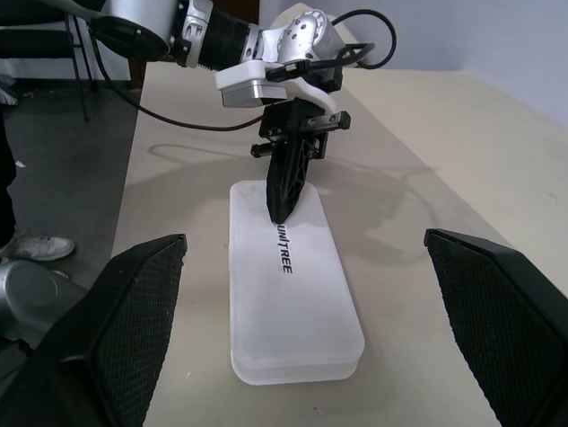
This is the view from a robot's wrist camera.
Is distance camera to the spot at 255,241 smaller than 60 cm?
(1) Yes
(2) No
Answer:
(1) Yes
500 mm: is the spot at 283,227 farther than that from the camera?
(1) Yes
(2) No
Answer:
(2) No
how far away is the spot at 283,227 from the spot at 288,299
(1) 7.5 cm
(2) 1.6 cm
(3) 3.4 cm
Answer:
(1) 7.5 cm
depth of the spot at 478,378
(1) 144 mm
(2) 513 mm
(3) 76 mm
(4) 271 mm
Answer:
(3) 76 mm
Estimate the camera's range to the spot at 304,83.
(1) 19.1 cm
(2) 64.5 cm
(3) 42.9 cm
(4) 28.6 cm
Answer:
(4) 28.6 cm
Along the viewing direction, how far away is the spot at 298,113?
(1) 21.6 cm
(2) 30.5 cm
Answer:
(2) 30.5 cm
